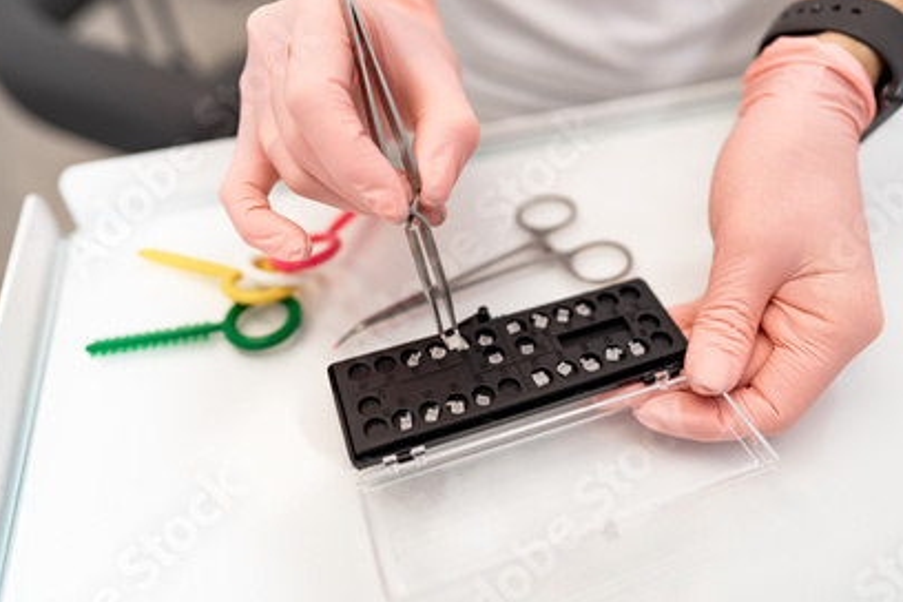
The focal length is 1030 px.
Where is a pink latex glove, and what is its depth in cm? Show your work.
Pixel: (782, 251)
Opposite edges: (724, 437), (826, 43)
Span in pixels = sqrt((826 - 724)^2 + (437 - 43)^2) = 407 px
True span ≈ 15.0 cm
Depth = focal length * true span / span in pixels = 1030 * 15.0 / 407 = 38.0 cm
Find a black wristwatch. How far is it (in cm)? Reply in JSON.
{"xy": [866, 32], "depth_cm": 41.7}
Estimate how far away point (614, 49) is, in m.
0.515
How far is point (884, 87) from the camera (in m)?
0.431
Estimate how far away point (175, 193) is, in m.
0.451
